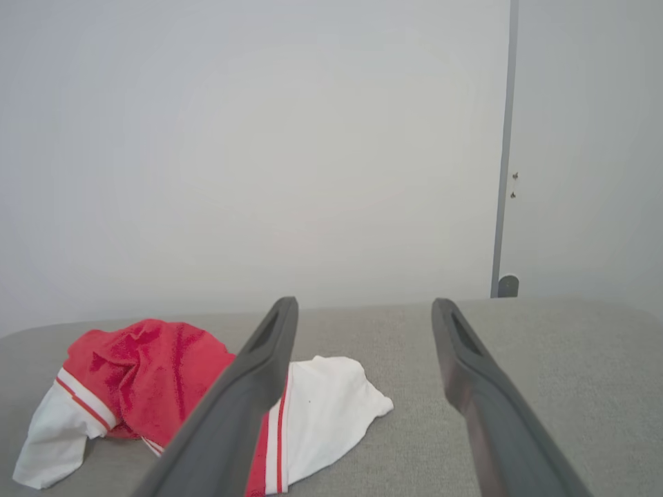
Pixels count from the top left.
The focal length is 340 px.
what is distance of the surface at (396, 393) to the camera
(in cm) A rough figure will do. About 35 cm.
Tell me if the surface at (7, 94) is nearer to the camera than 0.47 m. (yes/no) no
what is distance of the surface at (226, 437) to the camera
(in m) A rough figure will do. Estimated at 0.07 m.
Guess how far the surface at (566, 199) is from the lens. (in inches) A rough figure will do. Roughly 25 in.
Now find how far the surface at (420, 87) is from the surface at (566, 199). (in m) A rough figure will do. Roughly 0.37 m in a straight line.
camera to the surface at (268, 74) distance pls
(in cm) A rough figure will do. I'd estimate 54 cm.
